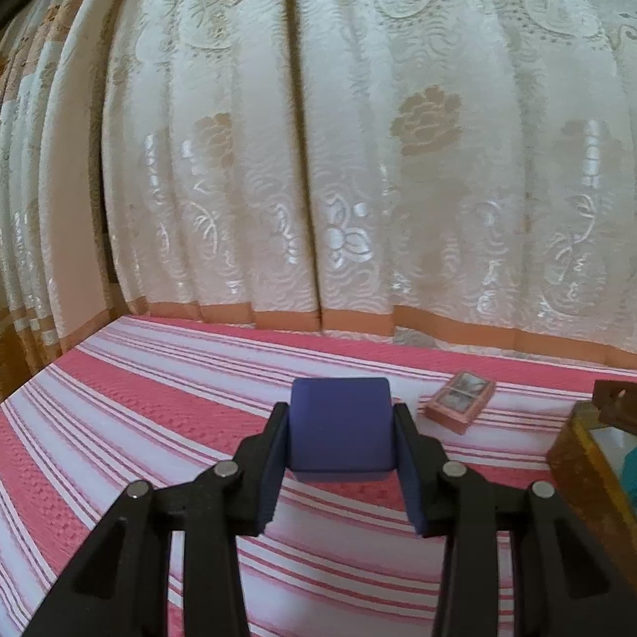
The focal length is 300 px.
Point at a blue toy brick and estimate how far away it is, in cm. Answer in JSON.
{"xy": [339, 420], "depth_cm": 10.5}
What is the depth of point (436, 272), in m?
0.329
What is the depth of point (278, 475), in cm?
8.9
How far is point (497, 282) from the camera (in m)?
0.299
